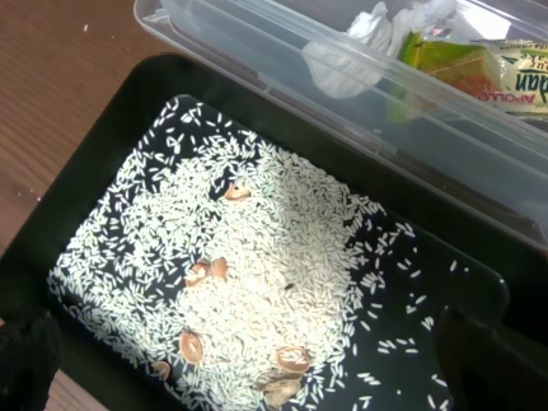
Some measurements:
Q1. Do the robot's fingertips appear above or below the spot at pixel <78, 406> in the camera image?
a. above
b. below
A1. a

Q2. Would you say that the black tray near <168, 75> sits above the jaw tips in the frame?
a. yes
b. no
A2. a

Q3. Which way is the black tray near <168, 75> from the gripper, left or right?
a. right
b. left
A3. b

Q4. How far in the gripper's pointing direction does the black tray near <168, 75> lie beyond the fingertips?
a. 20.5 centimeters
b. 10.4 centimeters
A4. a

